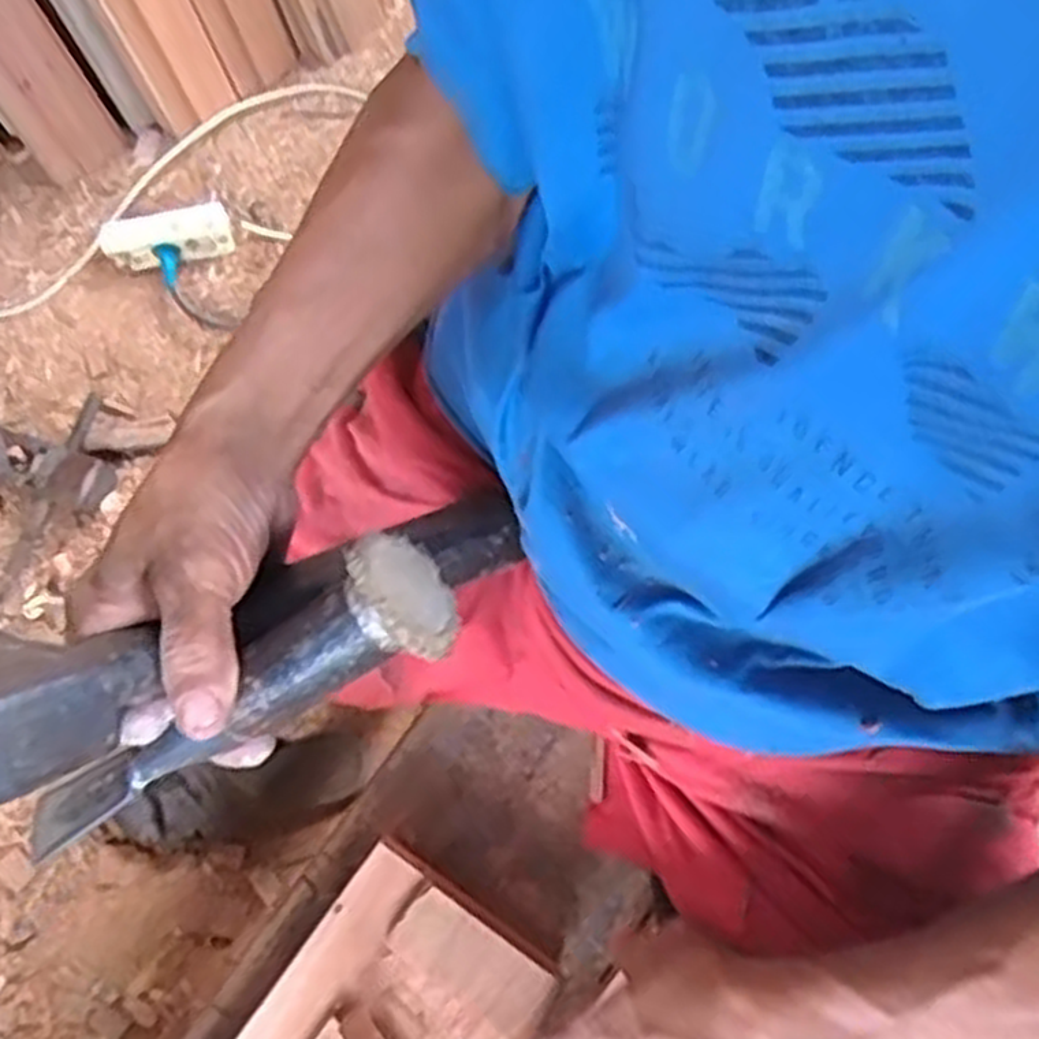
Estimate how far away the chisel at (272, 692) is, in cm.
42.0
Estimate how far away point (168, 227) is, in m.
1.346
